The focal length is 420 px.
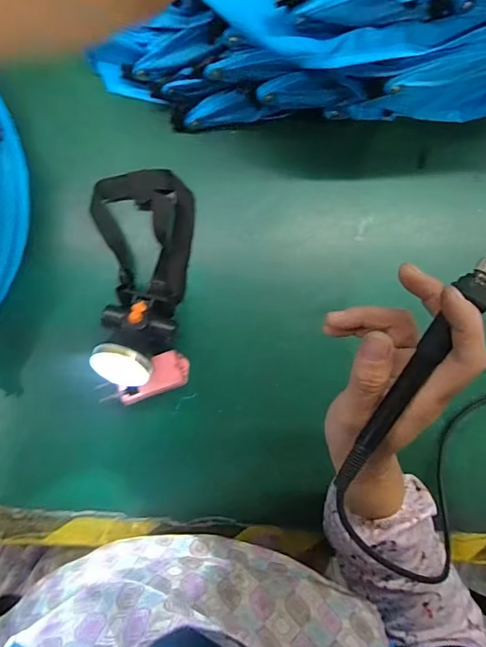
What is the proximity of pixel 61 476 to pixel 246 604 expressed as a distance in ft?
0.781

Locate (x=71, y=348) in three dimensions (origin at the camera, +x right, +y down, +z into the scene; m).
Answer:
(-0.178, 0.026, 0.432)

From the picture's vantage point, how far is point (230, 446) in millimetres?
426

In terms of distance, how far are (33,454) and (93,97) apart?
0.396m

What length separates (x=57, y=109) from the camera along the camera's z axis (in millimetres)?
460

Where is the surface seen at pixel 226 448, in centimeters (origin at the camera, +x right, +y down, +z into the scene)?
(-1.7, 12.8, 42.6)

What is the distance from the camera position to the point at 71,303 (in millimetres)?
440

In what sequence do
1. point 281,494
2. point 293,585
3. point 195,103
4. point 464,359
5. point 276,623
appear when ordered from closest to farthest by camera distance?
point 464,359
point 276,623
point 293,585
point 281,494
point 195,103

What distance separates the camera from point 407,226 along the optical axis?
0.461 m

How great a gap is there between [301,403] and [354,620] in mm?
189

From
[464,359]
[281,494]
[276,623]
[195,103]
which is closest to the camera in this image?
[464,359]

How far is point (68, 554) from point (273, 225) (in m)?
0.404

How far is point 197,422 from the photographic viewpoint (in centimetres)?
42.9

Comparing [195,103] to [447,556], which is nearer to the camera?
[447,556]

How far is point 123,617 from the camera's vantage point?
0.731ft

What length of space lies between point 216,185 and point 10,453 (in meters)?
0.356

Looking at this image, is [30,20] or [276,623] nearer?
[30,20]

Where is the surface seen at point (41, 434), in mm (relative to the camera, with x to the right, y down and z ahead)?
(-205, 112, 423)

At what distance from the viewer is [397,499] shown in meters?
0.312

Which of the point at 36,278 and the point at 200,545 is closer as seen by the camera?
the point at 200,545

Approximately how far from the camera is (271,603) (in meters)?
0.273

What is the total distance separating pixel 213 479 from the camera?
41.9 cm

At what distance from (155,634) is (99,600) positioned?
62mm
